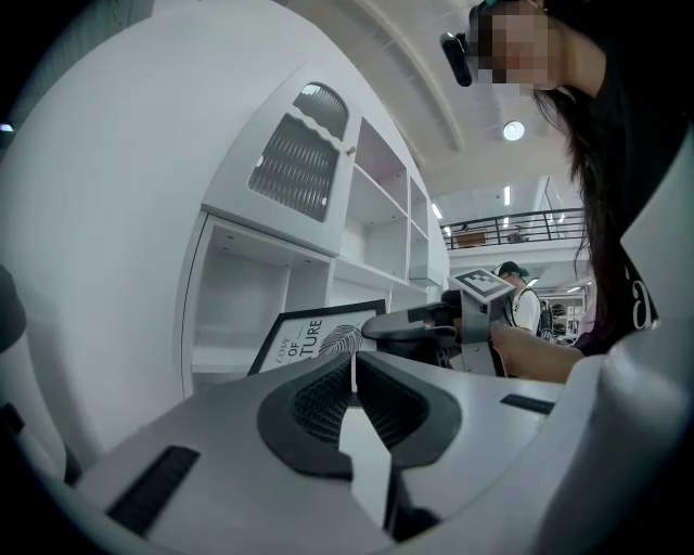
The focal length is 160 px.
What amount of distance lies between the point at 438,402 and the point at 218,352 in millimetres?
576

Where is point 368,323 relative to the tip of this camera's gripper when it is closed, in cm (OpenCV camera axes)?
(1.7, 0.6, 8.9)

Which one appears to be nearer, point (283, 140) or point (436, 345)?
point (436, 345)

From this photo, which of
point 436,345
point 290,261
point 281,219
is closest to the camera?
point 436,345

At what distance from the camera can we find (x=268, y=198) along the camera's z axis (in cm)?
27.9

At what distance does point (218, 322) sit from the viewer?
15.77 inches

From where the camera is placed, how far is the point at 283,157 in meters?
0.304

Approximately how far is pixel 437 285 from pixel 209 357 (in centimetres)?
99.5

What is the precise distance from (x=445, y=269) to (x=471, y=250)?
2134 millimetres

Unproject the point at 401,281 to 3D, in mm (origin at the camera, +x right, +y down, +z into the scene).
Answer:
(224, 22, 670)

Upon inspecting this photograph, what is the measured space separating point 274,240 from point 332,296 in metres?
0.455

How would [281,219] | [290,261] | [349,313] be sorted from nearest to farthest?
[349,313]
[281,219]
[290,261]

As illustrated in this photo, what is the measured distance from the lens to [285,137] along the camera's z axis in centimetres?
30.3

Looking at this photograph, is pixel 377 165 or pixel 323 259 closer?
pixel 323 259

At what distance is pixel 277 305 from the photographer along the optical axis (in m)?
0.538

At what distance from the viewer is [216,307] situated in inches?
15.74

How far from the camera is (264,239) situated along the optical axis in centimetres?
29.1

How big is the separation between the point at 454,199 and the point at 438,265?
4.528 metres

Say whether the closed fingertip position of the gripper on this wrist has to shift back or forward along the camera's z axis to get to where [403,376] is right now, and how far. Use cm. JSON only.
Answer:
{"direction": "back", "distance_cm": 3.9}

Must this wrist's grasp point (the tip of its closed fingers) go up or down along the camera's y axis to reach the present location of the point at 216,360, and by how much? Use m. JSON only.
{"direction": "down", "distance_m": 0.202}

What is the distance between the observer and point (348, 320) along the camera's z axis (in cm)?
24.7

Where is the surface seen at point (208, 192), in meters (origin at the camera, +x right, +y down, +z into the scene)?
(-0.230, -0.138, 0.203)

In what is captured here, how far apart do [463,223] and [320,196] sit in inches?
228.48

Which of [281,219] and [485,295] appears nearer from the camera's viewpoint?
[485,295]

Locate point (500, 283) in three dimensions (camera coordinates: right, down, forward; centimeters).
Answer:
(19.3, 0.9, 16.4)

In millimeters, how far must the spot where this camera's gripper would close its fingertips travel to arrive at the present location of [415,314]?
97

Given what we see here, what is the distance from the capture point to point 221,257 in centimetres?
41.6
